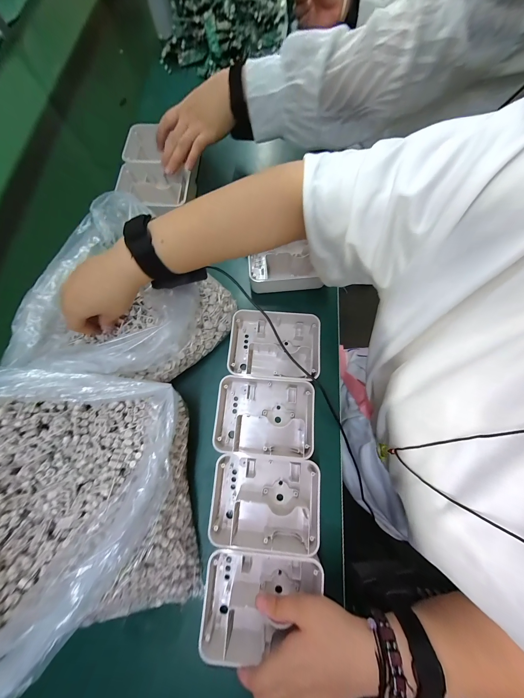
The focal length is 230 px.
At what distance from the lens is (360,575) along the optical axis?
0.850 ft

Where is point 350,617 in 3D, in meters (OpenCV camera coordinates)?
(0.087, 0.263, 0.225)

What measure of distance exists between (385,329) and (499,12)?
46.3 centimetres

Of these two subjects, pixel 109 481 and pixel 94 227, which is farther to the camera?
pixel 94 227

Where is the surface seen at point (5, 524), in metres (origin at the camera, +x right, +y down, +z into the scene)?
(-0.252, 0.172, 0.226)

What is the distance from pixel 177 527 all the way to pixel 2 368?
24.2 cm

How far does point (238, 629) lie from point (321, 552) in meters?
0.13

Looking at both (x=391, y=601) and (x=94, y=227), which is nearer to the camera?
(x=391, y=601)

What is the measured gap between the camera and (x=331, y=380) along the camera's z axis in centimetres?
37.3

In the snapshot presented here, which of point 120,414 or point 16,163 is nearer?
point 120,414

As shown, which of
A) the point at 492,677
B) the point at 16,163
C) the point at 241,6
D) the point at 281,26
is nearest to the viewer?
the point at 492,677

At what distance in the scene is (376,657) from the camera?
201mm

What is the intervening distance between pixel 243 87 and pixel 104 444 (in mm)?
540

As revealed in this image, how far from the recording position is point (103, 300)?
0.25 metres

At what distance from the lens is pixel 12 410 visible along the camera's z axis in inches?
9.56

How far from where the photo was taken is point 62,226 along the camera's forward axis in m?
0.97

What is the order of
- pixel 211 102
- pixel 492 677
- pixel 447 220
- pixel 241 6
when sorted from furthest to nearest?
pixel 241 6 → pixel 211 102 → pixel 492 677 → pixel 447 220

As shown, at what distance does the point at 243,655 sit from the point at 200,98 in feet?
2.40

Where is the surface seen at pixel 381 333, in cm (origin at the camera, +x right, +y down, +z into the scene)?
(14.1, -1.8, 27.3)

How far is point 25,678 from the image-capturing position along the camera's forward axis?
157mm

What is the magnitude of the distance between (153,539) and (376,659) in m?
0.23

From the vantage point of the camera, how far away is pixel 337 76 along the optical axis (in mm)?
328

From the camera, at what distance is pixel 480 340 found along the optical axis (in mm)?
162
